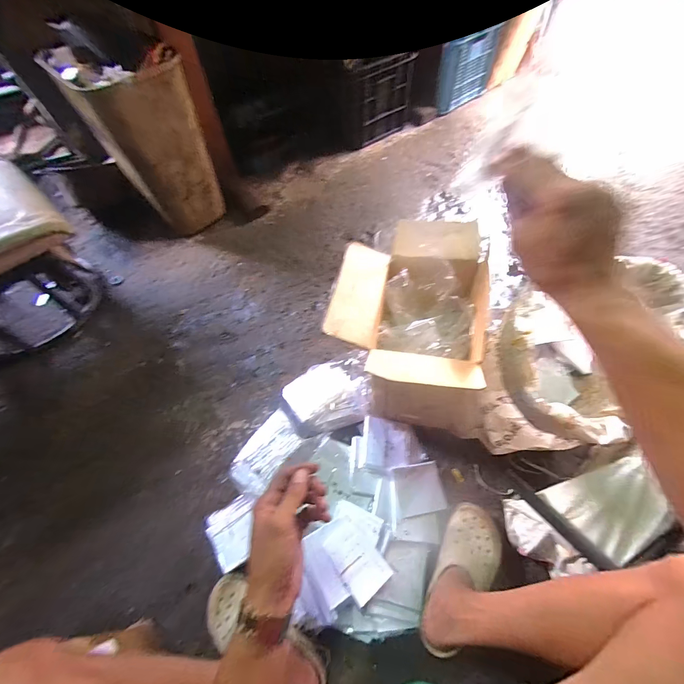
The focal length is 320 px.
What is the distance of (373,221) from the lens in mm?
1234

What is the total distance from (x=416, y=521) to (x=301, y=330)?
59.3 cm

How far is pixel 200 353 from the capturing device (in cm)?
99.7

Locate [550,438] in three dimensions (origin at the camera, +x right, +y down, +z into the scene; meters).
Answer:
(0.406, 0.188, 0.632)

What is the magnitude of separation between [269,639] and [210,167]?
46.86 inches

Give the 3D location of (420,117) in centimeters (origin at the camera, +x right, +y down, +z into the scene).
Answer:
(34.8, -99.6, 143.8)

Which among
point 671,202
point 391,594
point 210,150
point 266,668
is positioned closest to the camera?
point 266,668

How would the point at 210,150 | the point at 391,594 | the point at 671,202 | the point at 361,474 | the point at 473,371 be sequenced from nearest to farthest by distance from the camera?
the point at 473,371 → the point at 391,594 → the point at 361,474 → the point at 210,150 → the point at 671,202

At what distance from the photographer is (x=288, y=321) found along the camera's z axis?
40.16 inches

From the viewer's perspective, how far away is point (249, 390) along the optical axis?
908mm

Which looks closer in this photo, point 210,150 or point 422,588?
point 422,588

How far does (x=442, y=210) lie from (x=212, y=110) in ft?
2.812

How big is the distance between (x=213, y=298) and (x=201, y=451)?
0.500 m

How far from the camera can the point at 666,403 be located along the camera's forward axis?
0.773 feet

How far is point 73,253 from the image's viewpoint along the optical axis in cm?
111.0

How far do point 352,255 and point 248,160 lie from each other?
892 millimetres

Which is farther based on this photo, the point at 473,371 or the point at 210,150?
the point at 210,150

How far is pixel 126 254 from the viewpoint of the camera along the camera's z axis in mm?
1180

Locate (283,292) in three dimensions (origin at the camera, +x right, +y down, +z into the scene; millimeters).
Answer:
(-194, -166, 1084)

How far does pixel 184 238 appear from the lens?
1.193m

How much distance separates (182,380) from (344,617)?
28.65 inches

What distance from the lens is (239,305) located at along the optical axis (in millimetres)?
1064

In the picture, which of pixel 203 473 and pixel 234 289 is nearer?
pixel 203 473
